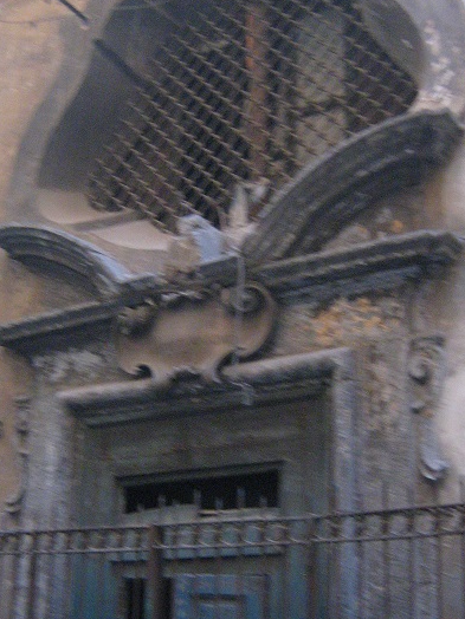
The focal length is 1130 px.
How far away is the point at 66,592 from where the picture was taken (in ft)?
14.2

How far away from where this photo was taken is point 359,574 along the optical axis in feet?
12.9

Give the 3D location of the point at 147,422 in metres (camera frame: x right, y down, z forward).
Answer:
(-0.37, 0.50, 4.93)

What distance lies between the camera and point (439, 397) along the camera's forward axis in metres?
4.09

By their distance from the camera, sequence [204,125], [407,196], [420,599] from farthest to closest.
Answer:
1. [204,125]
2. [407,196]
3. [420,599]

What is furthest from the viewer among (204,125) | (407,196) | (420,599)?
(204,125)

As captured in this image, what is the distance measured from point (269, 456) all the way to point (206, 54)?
85.3 inches

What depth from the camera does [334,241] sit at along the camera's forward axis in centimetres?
461

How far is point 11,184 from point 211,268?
4.75 ft

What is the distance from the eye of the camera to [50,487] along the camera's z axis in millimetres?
4920

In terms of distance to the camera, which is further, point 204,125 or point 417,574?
point 204,125

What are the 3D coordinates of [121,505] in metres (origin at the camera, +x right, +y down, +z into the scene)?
(-0.49, 0.86, 4.93)

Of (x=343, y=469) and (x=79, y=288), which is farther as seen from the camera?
(x=79, y=288)

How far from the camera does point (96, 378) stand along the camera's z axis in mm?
5037

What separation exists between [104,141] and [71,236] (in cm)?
86

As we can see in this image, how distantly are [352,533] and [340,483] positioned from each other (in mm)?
186

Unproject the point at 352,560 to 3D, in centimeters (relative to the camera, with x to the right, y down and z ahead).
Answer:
(43, 89, 400)

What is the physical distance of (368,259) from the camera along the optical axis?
431 cm

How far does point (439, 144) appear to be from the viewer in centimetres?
434

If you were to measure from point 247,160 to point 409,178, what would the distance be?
1046 millimetres

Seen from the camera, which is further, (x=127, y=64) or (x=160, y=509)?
(x=127, y=64)

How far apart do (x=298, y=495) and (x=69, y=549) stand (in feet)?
3.04

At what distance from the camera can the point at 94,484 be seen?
4994 mm
